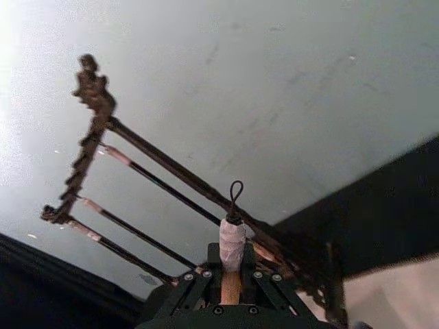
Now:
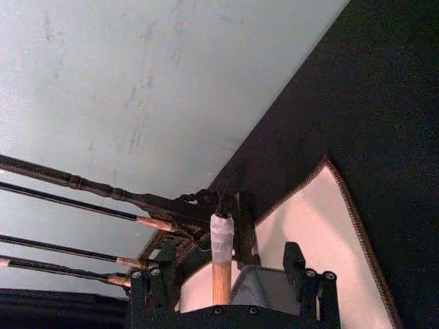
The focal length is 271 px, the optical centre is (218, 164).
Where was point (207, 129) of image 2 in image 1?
[303, 172]
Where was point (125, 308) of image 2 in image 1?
[137, 307]
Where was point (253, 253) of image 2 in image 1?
[341, 308]
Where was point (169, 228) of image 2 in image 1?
[271, 258]
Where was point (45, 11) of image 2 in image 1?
[218, 41]
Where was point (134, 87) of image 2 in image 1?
[257, 118]
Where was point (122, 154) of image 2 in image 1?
[214, 170]
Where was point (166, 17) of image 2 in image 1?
[318, 71]
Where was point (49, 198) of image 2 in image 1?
[186, 201]
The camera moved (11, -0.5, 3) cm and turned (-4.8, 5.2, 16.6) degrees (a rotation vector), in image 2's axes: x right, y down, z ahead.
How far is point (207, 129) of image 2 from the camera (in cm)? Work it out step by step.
Same point in image 1: (303, 172)
Lens distortion: small
With the camera's turn undone = (303, 172) rotated by (4.8, -5.2, -16.6) degrees = (273, 129)
Shift in x = 273 - 207 = 66 px
Pixels from centre = 273 - 218 = 55 px
Depth = (focal length * move right - pixels from centre * move ahead) / shift = (271 * 11 - 55 * 3) / 66 = (2981 - 165) / 66 = 2816 / 66 = 42.7 cm
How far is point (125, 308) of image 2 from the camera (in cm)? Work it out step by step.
Same point in image 1: (137, 307)
Lens distortion: small
With the camera's turn undone = (137, 307) rotated by (4.8, -5.2, -16.6) degrees = (155, 302)
Shift in x = 155 - 125 = 30 px
Pixels from centre = 155 - 218 = -63 px
Depth = (focal length * move right - pixels from centre * move ahead) / shift = (271 * 11 - (-63) * 3) / 30 = (2981 - (-189)) / 30 = 3170 / 30 = 105.7 cm
